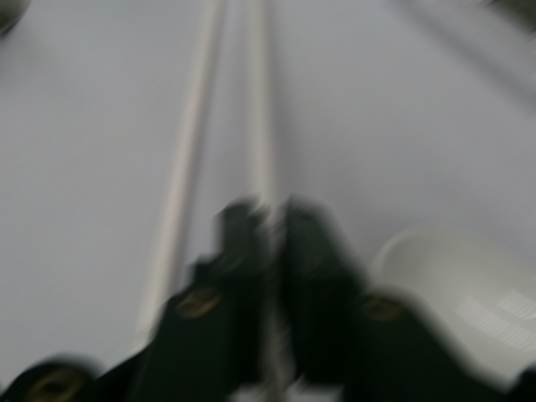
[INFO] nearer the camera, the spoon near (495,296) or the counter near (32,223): The spoon
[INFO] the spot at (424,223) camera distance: 0.15 meters
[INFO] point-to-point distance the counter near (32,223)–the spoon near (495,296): 0.14 meters
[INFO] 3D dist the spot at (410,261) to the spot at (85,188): 0.11 meters
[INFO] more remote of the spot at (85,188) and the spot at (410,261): The spot at (85,188)
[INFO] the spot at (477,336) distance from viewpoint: 0.11 meters
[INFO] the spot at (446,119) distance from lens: 0.16 meters
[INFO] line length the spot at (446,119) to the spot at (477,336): 0.09 meters
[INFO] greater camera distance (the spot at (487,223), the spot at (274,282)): The spot at (487,223)
